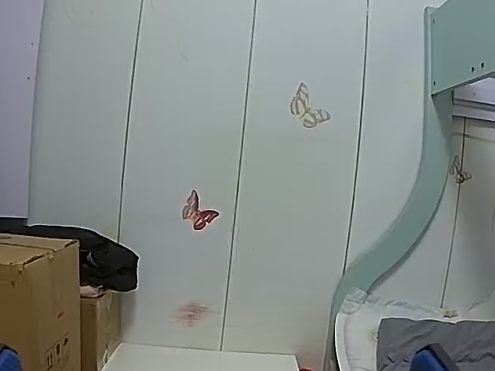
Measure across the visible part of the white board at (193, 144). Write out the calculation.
True size ≈ 38.3 cm
Endpoints: (128, 139), (240, 149)
Size in pixels = √((240 − 128)² + (149 − 139)²) = 112 px
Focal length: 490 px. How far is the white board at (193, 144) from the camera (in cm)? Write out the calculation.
Depth = focal length × true size ÷ size in pixels = 490 × 38.3 ÷ 112 = 167.6 cm
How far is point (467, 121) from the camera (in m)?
1.55
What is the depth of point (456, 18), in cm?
127.6
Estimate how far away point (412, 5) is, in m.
1.54
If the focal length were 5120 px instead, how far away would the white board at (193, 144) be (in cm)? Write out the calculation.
Depth = focal length × true size ÷ size in pixels = 5120 × 38.3 ÷ 112 = 1750.9 cm
